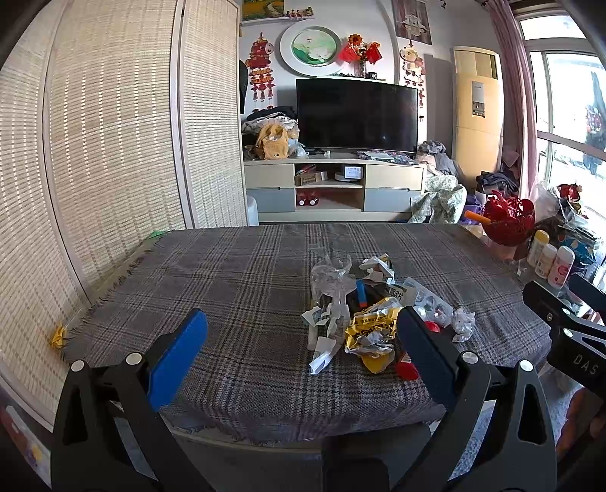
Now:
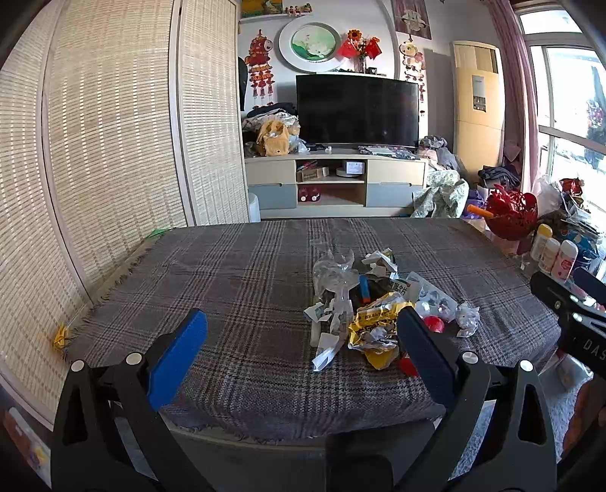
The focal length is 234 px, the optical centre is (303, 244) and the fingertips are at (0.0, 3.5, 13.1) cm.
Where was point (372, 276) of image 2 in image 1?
[369, 281]
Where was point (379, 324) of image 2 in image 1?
[375, 329]
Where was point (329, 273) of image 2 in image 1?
[327, 278]
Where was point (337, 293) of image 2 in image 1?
[334, 298]
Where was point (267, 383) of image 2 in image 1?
[265, 385]
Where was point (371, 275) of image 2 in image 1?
[368, 280]
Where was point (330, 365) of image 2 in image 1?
[326, 368]
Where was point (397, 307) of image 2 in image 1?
[394, 312]
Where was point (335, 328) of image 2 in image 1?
[332, 332]
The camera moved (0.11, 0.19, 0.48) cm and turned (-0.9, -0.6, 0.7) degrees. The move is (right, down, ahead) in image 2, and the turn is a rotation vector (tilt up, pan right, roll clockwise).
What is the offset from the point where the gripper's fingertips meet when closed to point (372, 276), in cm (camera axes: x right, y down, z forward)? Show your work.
In image 1: (369, 281)
Lens distortion: small
Without the rotation = (369, 281) rotated by (0.9, 0.6, -0.7) degrees = (372, 277)
Disparity in y = 277 − 276 = 1 px, too small to triangulate
Depth ≈ 36.2 cm
Right of the camera ≈ 11.1 cm
Down from the camera ≈ 5.2 cm
Offset = (right, down, depth) − fingertips = (11.1, 5.2, 36.2) − (0.0, 3.5, 13.1) = (11.1, 1.7, 23.1) cm
Would the fingertips close on that exact spot? no
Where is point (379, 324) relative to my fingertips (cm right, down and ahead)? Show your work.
In image 1: (375, 329)
Lens distortion: small
Without the rotation = (375, 329) rotated by (0.9, 0.6, -0.7) degrees = (378, 324)
Disparity in x = 378 − 379 = -1 px, too small to triangulate
Depth ≈ 25.4 cm
Right of the camera ≈ 8.9 cm
Down from the camera ≈ 9.5 cm
Offset = (right, down, depth) − fingertips = (8.9, 9.5, 25.4) − (0.0, 3.5, 13.1) = (8.9, 6.0, 12.3) cm
Would the fingertips close on that exact spot? no
